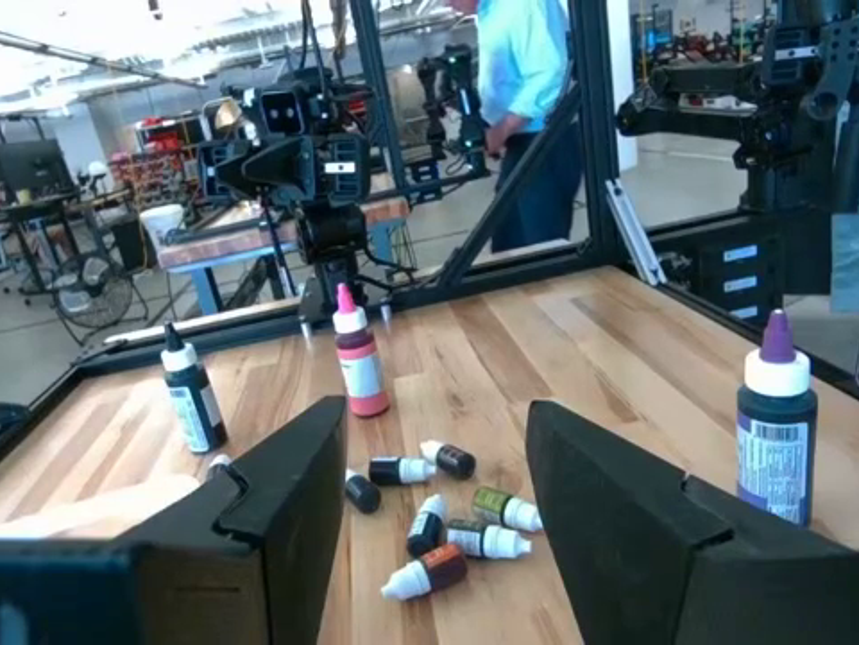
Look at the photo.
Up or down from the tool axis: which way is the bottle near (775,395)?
Down.
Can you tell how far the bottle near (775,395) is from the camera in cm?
28.1cm.
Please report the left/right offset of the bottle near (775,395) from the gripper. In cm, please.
17.4cm to the right.
